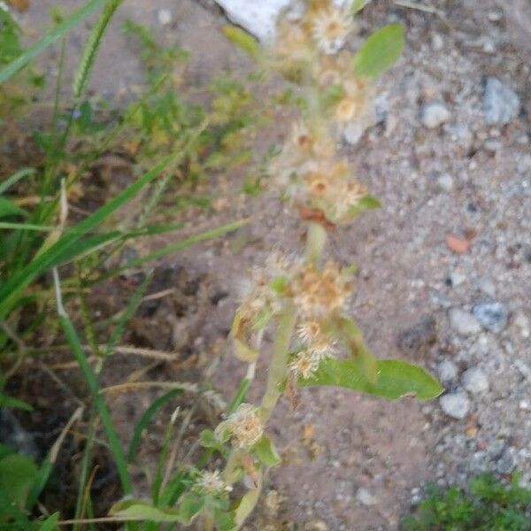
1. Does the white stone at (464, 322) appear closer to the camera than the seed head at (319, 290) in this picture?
no
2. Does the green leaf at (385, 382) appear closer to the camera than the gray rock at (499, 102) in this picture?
yes
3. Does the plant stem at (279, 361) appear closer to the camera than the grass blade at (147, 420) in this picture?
yes
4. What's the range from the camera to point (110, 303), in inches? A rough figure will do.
15
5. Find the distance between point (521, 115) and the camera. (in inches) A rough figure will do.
16
